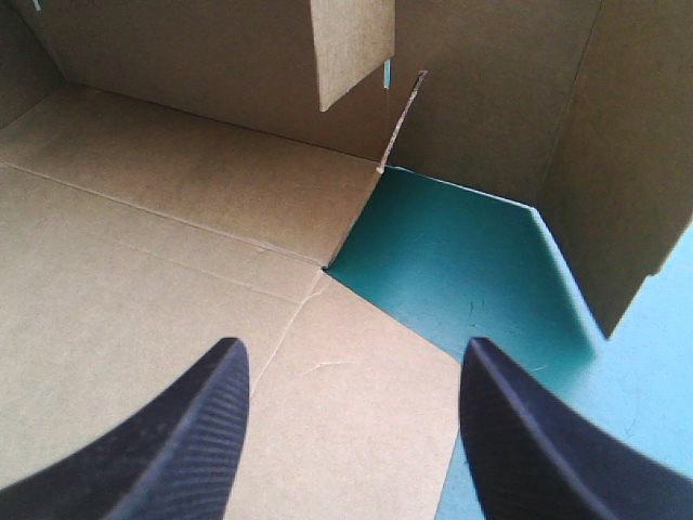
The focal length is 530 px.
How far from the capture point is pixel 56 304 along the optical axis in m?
0.300

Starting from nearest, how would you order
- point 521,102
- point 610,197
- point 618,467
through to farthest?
point 618,467 < point 610,197 < point 521,102

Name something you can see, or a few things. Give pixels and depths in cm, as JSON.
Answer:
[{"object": "lid", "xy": [164, 272], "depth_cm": 31.5}]

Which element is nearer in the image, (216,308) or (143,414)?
(143,414)

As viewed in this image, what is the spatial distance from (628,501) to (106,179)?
36.6 cm

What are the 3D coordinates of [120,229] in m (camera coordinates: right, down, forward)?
(-0.140, -0.004, 0.336)

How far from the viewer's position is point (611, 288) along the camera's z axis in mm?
268

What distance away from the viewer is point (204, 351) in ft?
0.926

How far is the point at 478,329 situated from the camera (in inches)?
11.39

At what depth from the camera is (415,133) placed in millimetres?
345

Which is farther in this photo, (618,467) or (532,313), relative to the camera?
(532,313)

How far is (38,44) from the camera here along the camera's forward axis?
1.324 feet

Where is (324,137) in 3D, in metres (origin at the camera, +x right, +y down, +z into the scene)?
(-0.015, -0.068, 0.372)

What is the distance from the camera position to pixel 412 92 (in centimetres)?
30.7

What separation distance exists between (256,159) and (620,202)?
9.14 inches

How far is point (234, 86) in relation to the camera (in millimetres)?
353

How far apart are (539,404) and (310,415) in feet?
0.617

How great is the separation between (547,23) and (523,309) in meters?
0.148
